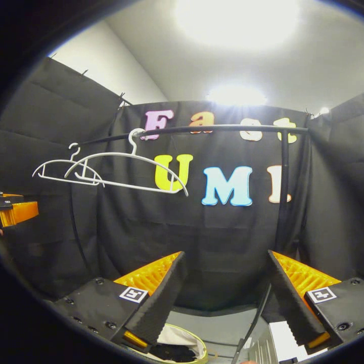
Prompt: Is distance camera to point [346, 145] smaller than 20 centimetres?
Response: No

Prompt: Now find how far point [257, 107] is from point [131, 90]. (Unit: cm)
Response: 213.4 centimetres

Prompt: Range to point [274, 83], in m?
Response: 2.042 metres

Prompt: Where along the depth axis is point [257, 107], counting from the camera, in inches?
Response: 47.2 inches

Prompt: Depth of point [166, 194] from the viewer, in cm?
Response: 119.0 centimetres

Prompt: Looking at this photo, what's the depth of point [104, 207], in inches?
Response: 50.3 inches

